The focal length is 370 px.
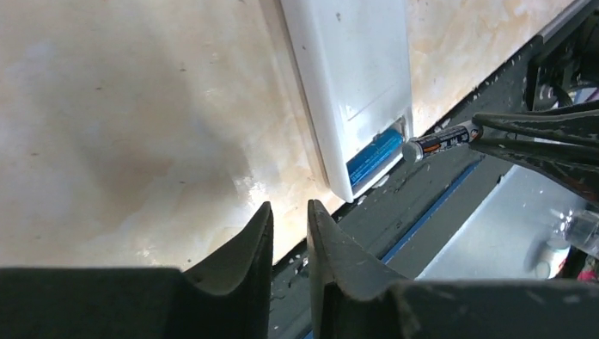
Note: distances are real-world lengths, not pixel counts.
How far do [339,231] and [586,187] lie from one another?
0.312 feet

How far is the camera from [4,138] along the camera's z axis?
9.4cm

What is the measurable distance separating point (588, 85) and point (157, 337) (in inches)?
17.17

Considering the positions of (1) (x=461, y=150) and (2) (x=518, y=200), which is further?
(2) (x=518, y=200)

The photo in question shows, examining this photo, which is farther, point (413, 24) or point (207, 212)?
point (413, 24)

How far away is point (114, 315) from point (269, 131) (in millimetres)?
124

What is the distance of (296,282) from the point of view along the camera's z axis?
202mm

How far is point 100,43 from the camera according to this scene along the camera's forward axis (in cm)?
10.1

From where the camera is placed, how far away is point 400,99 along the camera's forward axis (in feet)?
0.578

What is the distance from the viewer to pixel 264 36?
0.440ft

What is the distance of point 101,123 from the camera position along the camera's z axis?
0.109 m

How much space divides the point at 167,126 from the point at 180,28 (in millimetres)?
31

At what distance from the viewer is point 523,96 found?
0.323m

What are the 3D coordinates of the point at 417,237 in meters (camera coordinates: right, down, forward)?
(0.085, 0.049, 0.270)

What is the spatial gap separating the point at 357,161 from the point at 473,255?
0.846ft

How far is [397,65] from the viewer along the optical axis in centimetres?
16.3

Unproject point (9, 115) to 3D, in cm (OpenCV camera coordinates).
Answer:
(-7.5, -1.4, 9.3)

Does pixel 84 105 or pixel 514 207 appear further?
pixel 514 207

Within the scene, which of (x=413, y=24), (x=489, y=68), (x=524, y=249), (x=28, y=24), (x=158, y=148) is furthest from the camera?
(x=524, y=249)

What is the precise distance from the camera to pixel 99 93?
105 millimetres

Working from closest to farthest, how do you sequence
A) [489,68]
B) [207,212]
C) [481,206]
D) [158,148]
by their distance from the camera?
1. [158,148]
2. [207,212]
3. [489,68]
4. [481,206]

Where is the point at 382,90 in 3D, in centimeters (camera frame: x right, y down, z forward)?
(3.6, -3.5, 16.3)

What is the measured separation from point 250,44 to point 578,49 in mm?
341
